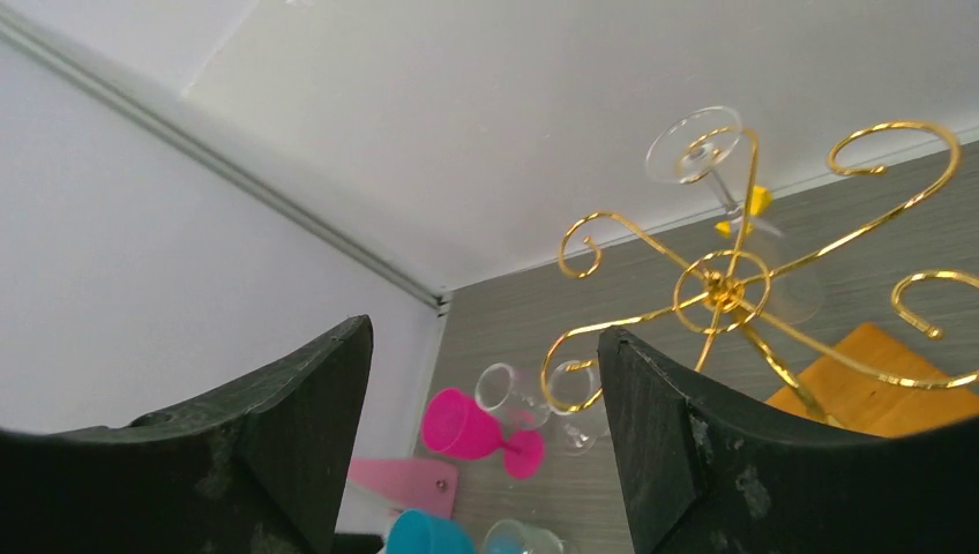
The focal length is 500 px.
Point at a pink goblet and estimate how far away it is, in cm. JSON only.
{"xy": [454, 438], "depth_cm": 65.3}
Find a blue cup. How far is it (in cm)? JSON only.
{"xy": [426, 533], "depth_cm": 60.8}
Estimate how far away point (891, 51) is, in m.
0.507
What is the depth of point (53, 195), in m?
0.660
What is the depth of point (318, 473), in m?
0.106
